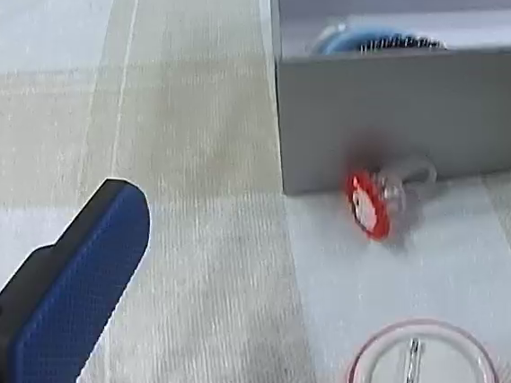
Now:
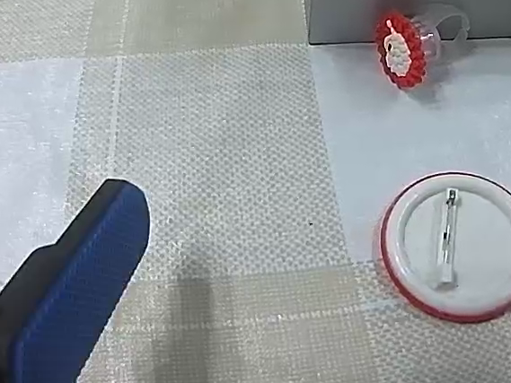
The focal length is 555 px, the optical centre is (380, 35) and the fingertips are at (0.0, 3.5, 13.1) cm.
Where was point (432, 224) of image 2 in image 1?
[396, 371]
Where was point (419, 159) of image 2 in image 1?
[386, 308]
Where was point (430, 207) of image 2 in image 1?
[395, 355]
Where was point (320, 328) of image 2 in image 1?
out of view
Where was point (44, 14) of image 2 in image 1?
[39, 160]
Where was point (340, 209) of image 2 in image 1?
[313, 357]
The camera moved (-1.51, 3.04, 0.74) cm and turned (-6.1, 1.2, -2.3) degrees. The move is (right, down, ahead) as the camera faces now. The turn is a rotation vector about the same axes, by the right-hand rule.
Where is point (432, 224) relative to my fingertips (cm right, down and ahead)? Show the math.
Same point in image 1: (396, 371)
Lens distortion: too large to triangulate
Depth by eye ≈ 13.9 cm
Right of the camera ≈ 1.4 cm
Down from the camera ≈ 5.0 cm
From the fingertips = (right, down, depth) - fingertips = (1.4, 5.0, 13.9) - (0.0, 3.5, 13.1) = (1.4, 1.5, 0.8) cm
Between the fingers? maybe
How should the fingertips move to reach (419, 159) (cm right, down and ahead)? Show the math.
Same point in image 1: (386, 308)
Lens distortion: too large to triangulate
Depth by eye ≈ 15.4 cm
Right of the camera = (x - centre x) * depth / focal length = (419 - 380) * 15.4 / 555 = 1.1 cm
Down from the camera = (y - centre y) * depth / focal length = (159 - 35) * 15.4 / 555 = 3.4 cm
From the fingertips = (right, down, depth) - fingertips = (1.1, 3.4, 15.4) - (0.0, 3.5, 13.1) = (1.1, -0.1, 2.3) cm
Between the fingers? no
